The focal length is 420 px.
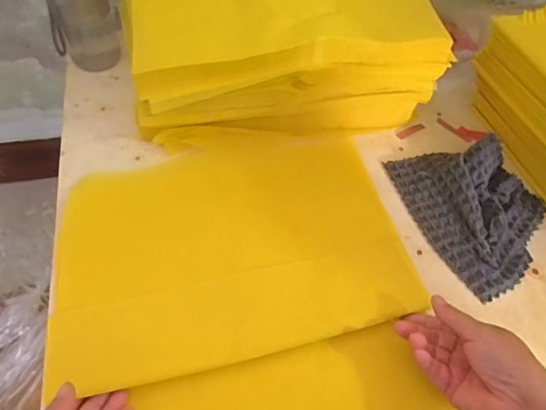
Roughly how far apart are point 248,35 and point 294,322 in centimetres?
30.5

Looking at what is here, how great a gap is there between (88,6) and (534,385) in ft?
2.111

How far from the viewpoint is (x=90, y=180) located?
0.496 m

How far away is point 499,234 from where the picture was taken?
1.593 feet

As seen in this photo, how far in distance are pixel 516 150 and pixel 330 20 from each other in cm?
30.8

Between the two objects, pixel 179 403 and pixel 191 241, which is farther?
pixel 191 241

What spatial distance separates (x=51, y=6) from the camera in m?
0.532

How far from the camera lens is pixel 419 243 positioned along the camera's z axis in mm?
485

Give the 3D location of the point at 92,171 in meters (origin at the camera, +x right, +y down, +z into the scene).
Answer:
(-0.223, -0.042, 0.512)

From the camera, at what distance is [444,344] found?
1.284 feet

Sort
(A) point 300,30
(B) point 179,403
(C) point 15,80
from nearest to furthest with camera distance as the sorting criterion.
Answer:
(B) point 179,403 → (A) point 300,30 → (C) point 15,80

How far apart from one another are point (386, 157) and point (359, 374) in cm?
28.2

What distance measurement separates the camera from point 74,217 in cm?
45.9

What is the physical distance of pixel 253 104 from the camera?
1.666 ft

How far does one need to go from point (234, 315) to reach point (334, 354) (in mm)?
102

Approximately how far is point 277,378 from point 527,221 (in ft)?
1.152

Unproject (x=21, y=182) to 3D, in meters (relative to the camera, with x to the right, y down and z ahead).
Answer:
(-0.610, -0.055, 1.001)

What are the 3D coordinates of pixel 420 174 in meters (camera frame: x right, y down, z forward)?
(0.186, -0.039, 0.535)

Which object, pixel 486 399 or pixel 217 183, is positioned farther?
pixel 217 183

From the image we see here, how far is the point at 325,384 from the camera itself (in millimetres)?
388

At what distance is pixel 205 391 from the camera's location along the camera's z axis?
378mm

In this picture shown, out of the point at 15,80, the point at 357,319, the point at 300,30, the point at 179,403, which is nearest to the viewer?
the point at 179,403

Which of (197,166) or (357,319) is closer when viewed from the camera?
(357,319)
